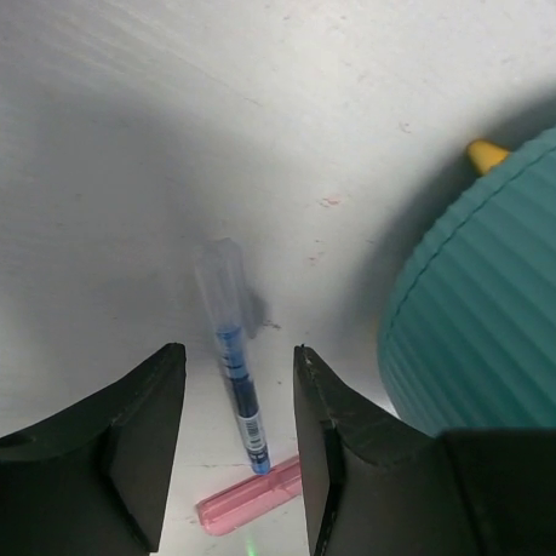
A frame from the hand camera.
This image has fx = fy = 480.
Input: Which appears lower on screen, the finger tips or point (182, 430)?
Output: Point (182, 430)
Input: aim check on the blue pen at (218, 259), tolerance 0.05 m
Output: Yes
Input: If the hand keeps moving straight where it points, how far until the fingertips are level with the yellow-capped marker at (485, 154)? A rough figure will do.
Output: 4 cm
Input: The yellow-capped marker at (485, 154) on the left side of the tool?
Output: No
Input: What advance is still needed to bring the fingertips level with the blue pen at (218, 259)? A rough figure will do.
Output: 2 cm
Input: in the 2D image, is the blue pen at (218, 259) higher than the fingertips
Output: Yes
